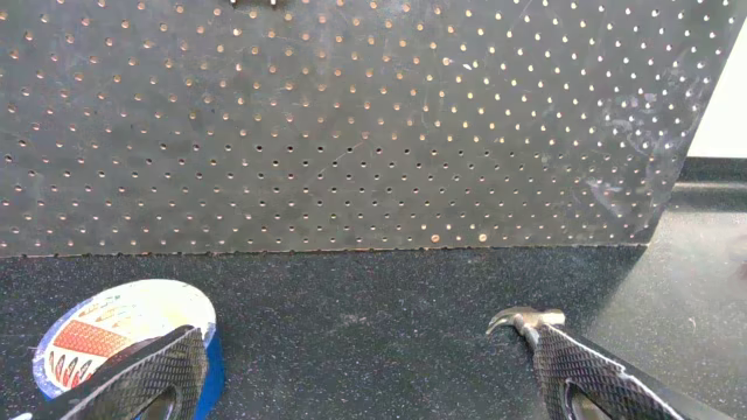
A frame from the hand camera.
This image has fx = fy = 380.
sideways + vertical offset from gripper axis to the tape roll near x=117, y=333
17.2 cm left; 11.7 cm down

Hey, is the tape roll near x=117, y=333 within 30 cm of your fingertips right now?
yes

